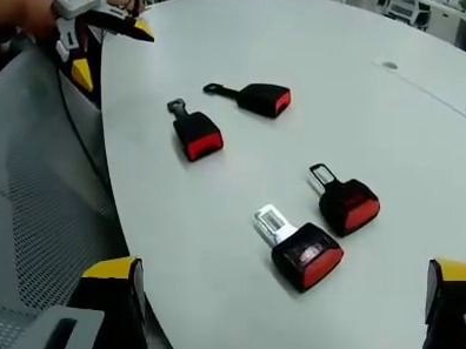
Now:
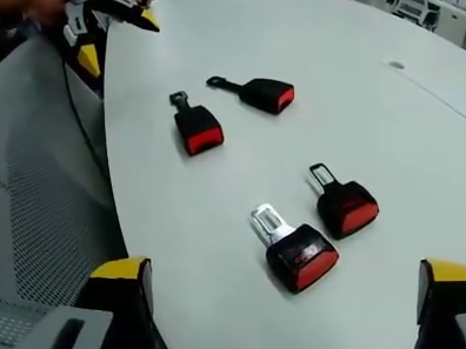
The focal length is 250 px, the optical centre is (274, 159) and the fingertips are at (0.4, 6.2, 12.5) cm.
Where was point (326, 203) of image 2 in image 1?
[328, 202]
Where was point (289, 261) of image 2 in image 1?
[294, 260]
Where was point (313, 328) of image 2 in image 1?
[321, 325]
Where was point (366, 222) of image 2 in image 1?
[369, 219]
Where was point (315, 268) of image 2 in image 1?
[321, 266]
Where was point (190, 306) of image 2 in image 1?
[195, 309]
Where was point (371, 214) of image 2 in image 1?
[373, 210]
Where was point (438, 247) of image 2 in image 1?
[442, 244]
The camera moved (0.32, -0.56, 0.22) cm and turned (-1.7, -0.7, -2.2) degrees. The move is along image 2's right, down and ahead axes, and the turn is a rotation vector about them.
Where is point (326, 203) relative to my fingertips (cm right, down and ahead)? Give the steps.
Same point in image 1: (328, 202)
Lens distortion: small
With the camera's turn undone = (328, 202) rotated by (1.7, 0.7, 2.2) degrees = (329, 197)
Disparity in y = 197 − 203 = -6 px, too small to triangulate
Depth by eye ≈ 24.0 cm
Right of the camera ≈ 5.2 cm
Down from the camera ≈ 4.4 cm
Offset = (right, down, depth) − fingertips = (5.2, 4.4, 24.0) − (0.4, 6.2, 12.5) = (4.8, -1.8, 11.5) cm
Between the fingers? no
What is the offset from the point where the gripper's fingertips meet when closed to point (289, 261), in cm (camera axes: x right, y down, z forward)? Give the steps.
Same point in image 1: (294, 260)
Lens distortion: small
With the camera's turn undone = (294, 260) rotated by (1.7, 0.7, 2.2) degrees = (293, 252)
Disparity in y = 252 − 261 = -9 px, too small to triangulate
Depth by eye ≈ 19.2 cm
Right of the camera ≈ 1.2 cm
Down from the camera ≈ 8.4 cm
Offset = (right, down, depth) − fingertips = (1.2, 8.4, 19.2) − (0.4, 6.2, 12.5) = (0.8, 2.2, 6.7) cm
Between the fingers? no
